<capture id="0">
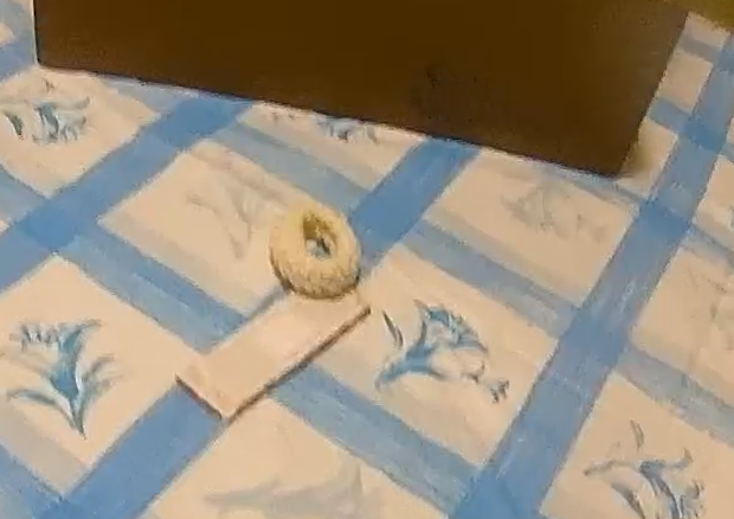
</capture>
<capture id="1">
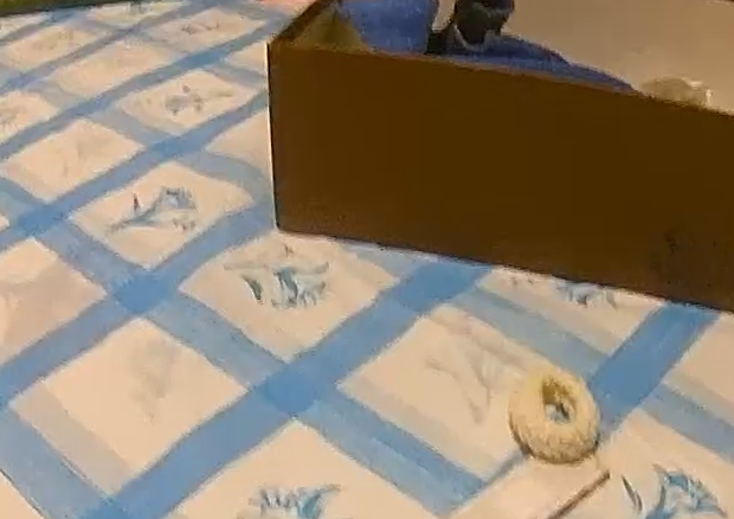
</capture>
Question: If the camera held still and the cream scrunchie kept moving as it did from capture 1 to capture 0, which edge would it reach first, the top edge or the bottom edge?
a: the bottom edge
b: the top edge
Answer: b

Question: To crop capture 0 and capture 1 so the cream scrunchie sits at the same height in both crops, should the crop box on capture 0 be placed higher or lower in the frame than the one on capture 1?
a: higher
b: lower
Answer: a

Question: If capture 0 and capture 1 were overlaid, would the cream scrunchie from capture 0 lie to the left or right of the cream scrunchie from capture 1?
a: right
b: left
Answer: b

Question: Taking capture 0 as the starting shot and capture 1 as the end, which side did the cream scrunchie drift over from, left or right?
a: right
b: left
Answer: b

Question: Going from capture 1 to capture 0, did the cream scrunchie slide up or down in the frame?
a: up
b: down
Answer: a

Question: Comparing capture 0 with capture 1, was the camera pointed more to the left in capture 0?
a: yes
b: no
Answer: b

